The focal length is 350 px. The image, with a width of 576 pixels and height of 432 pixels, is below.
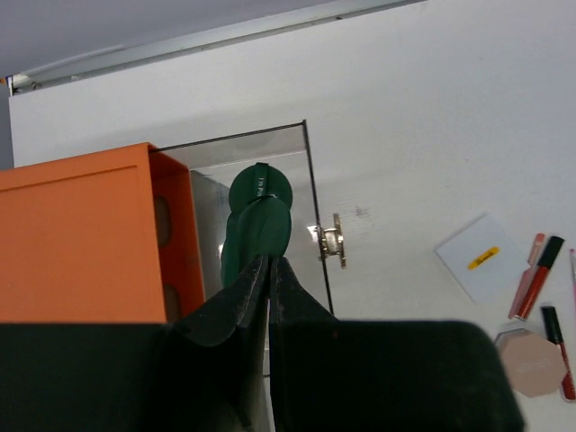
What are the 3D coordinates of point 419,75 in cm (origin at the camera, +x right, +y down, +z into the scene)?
(17.1, -18.5, 44.1)

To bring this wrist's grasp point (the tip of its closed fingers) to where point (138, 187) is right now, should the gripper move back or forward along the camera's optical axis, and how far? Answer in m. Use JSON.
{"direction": "forward", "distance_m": 0.082}

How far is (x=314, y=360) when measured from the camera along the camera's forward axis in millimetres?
32

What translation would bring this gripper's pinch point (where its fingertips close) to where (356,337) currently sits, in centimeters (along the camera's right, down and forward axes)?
(1.2, -0.6, -11.6)

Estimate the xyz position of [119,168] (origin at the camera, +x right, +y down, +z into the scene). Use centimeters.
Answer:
(-11.0, -3.5, 23.3)

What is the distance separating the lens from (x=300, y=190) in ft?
1.483

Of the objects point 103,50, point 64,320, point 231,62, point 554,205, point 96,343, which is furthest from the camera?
point 103,50

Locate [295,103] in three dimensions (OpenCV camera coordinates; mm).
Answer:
(15, -154, 461)

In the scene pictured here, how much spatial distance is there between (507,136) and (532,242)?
0.130m

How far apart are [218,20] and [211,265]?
0.370 m

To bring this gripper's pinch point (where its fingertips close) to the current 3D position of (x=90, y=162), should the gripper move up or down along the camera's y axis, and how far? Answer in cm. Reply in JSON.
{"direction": "up", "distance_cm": 5.7}

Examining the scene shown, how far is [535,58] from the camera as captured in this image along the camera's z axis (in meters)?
0.423

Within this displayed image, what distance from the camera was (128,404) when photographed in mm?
29

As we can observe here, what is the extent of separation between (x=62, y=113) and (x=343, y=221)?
437 mm

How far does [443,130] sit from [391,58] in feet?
0.373

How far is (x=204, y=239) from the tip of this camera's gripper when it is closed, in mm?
182

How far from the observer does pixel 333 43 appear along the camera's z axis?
0.460 metres

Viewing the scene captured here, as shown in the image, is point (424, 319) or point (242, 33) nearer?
point (424, 319)

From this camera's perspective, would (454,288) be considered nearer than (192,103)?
Yes

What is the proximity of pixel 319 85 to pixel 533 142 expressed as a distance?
268mm

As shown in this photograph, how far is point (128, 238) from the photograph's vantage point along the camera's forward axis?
229mm

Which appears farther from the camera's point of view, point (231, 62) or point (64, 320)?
point (231, 62)

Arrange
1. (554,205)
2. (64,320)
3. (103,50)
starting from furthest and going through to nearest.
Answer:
(103,50)
(554,205)
(64,320)

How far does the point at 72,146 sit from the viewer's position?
1.661 ft

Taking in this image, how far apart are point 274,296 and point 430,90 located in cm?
43.1

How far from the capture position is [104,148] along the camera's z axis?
1.634ft

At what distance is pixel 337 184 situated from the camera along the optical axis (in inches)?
17.52
